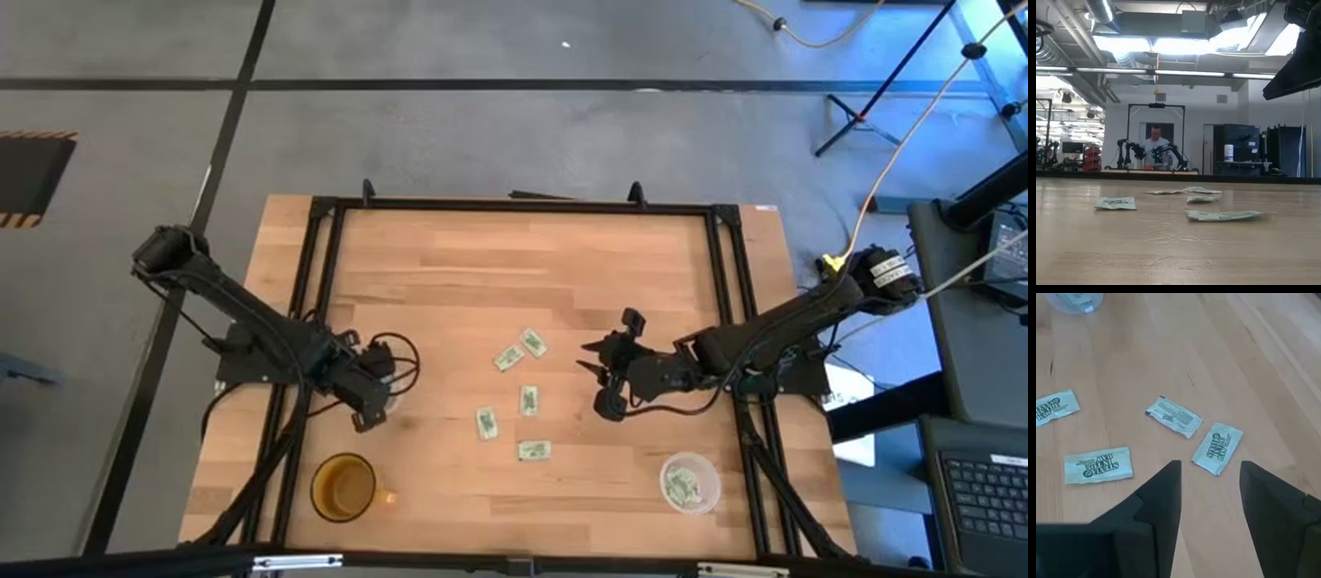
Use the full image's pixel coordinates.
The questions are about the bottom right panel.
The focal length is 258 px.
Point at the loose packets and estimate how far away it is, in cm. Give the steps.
Position in the image: (1208, 471)
Endpoints: (1203, 439), (1231, 455)
Apparent size = sqrt((1231 - 1203)^2 + (455 - 439)^2) = 32 px
True size ≈ 3.4 cm
Depth = focal length * true size / apparent size = 258 * 3.4 / 32 = 27.4 cm
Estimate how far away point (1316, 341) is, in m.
0.405
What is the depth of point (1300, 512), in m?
0.061
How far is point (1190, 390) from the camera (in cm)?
31.4
